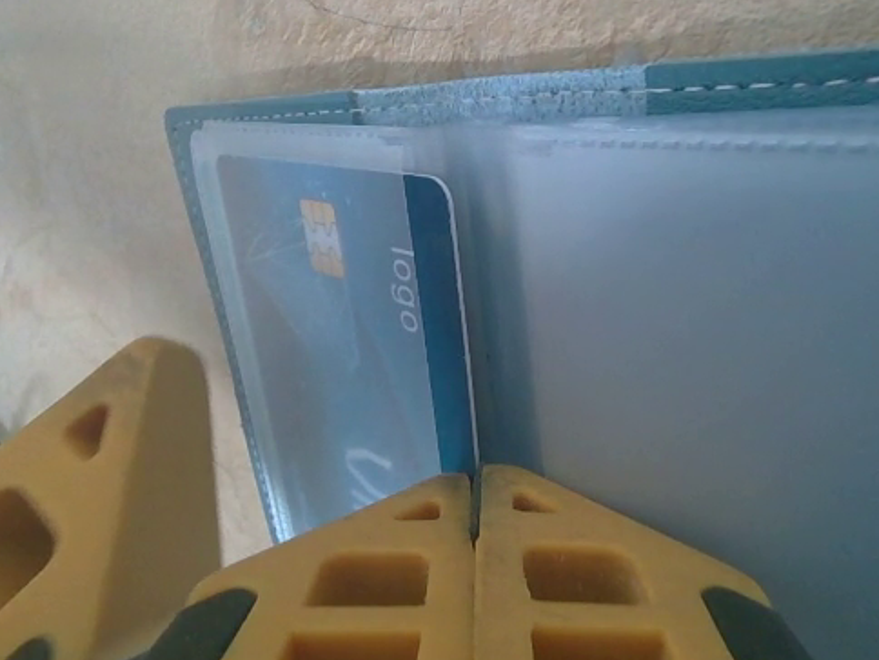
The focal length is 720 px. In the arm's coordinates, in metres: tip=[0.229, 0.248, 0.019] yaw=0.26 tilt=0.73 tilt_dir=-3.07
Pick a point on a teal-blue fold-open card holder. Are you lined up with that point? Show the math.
Teal-blue fold-open card holder: at (843, 79)
Spot straight below the gripper: (511, 481)
Offset right in the picture ≈ 0.034 m
Offset up in the picture ≈ 0.056 m
Picture right, in the arm's axes = (cos(yaw), sin(yaw)) = (cos(0.26), sin(0.26)) = (0.966, 0.257)
Picture up, in the arm's axes = (-sin(yaw), cos(yaw)) = (-0.257, 0.966)
Move = offset right × picture right + offset up × picture up = 0.034 × (0.966, 0.257) + 0.056 × (-0.257, 0.966) = (0.018, 0.063) m
Goal = tip + move = (0.229, 0.248) + (0.018, 0.063) = (0.247, 0.311) m
Length of the move = √(0.018² + 0.063²) = 0.066 m
Lined up (within 0.02 m)? 0.066 ≥ 0.02, so no
